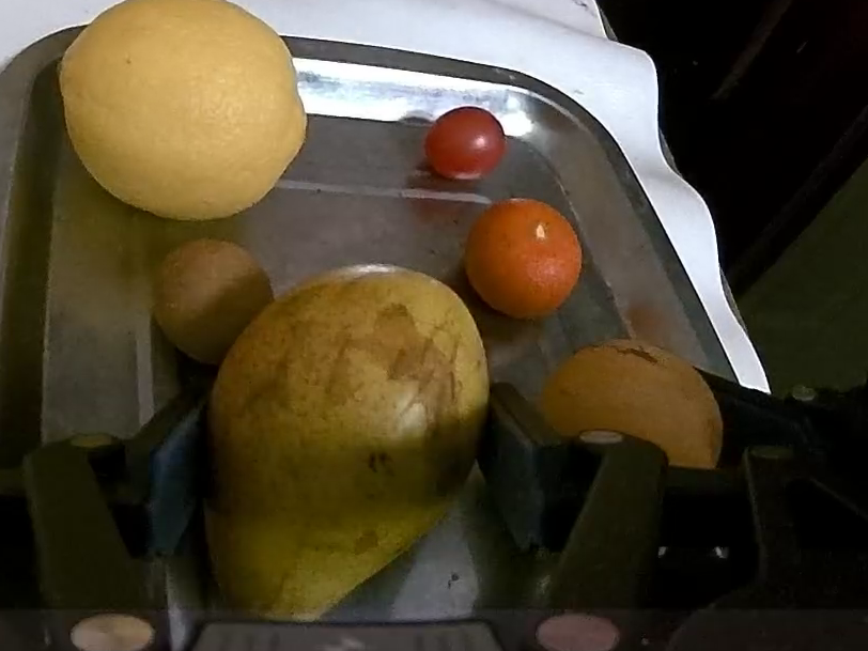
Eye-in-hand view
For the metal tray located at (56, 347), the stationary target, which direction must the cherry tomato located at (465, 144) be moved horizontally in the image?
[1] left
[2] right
1
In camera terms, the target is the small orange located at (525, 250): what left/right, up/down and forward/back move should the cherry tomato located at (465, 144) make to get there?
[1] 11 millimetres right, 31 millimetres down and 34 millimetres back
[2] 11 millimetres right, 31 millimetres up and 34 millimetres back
1
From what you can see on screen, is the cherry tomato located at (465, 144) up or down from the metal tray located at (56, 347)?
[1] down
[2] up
2
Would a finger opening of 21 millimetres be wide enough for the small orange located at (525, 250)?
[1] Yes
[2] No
2
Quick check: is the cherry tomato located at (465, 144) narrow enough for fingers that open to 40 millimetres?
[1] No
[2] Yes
2
